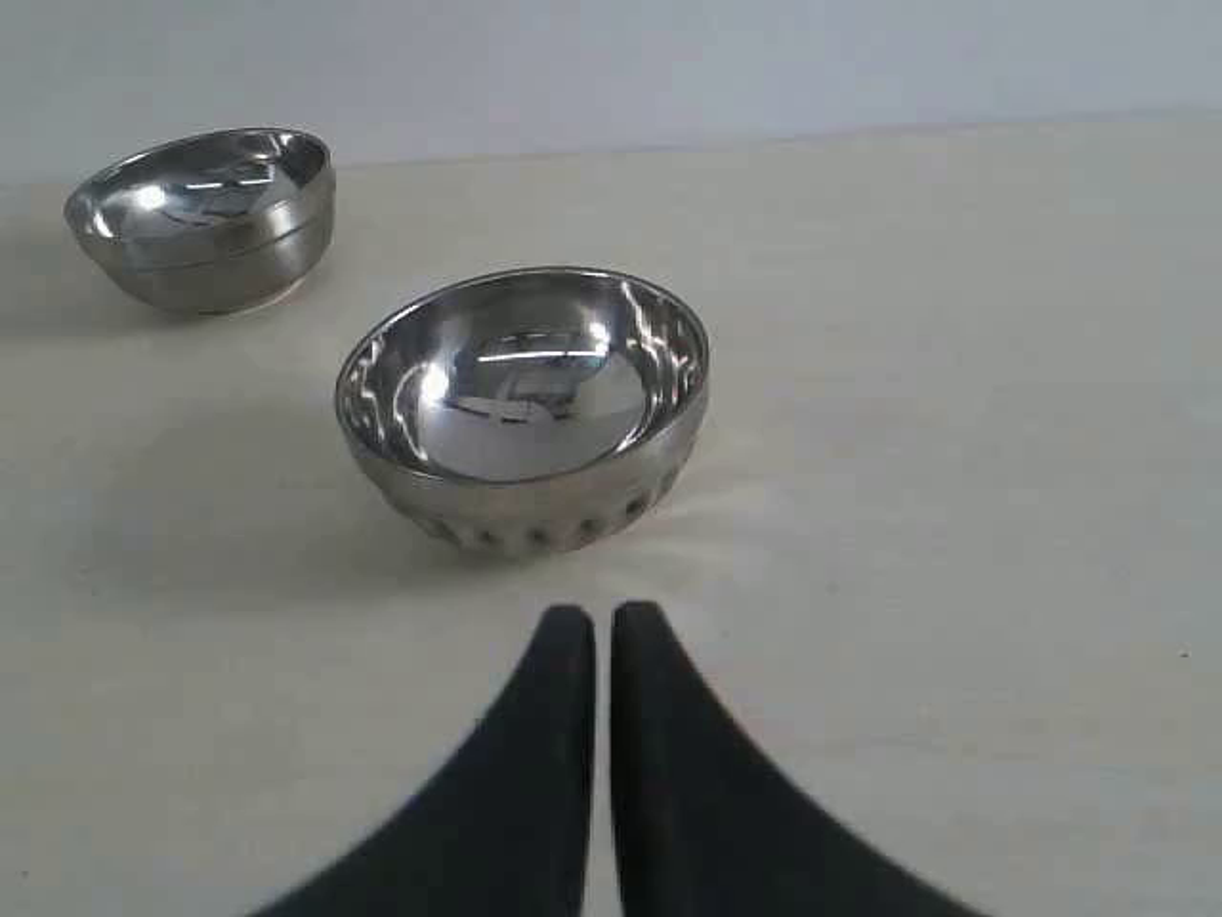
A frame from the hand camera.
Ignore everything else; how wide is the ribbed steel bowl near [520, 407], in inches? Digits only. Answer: 5.0
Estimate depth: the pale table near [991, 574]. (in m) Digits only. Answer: 0.333
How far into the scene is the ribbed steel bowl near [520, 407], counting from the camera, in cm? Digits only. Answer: 36.4
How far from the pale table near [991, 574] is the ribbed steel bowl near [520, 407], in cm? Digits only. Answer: 18.2
